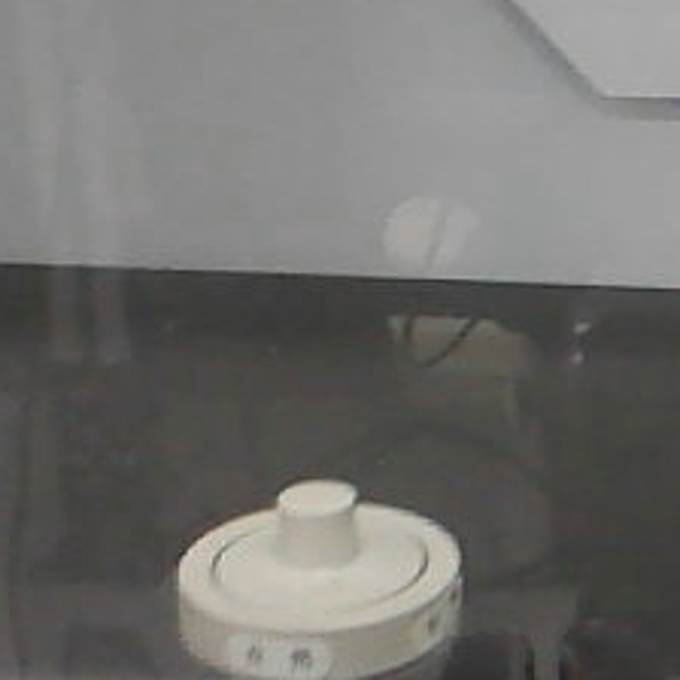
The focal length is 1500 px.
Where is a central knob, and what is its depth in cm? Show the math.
Position in the image: (317, 535)
Edge pixels: (318, 481), (318, 569)
Apparent span = 569 - 481 = 88 px
Actual span: about 2.6 cm
Depth = focal length * actual span / apparent span = 1500 * 2.6 / 88 = 44.3 cm
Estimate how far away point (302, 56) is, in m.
0.947
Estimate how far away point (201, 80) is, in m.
0.957
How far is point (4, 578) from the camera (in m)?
0.592
